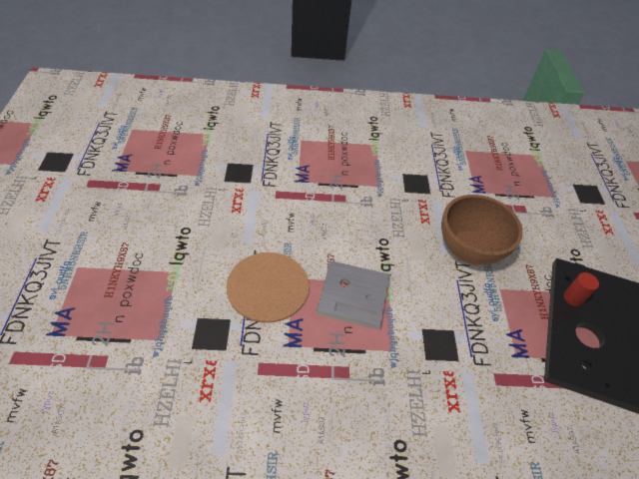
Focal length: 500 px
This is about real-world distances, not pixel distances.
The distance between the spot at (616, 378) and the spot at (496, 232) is 20.4 centimetres.
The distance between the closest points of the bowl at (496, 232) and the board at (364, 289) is 7.8 centimetres.
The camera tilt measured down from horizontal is 51°.
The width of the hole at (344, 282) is 1.1 centimetres.
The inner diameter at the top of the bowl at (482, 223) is 8.4 centimetres.
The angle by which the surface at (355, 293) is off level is 0°.
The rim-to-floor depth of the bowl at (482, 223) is 4.3 centimetres.
